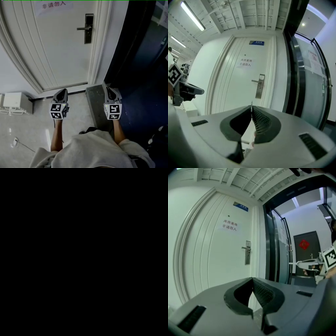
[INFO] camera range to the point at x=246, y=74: 73.4 cm
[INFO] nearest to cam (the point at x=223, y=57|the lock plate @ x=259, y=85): the lock plate @ x=259, y=85
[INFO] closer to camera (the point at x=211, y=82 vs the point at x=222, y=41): the point at x=211, y=82
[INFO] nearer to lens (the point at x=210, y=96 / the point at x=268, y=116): the point at x=268, y=116
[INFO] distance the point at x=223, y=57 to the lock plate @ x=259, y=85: 89.0 cm
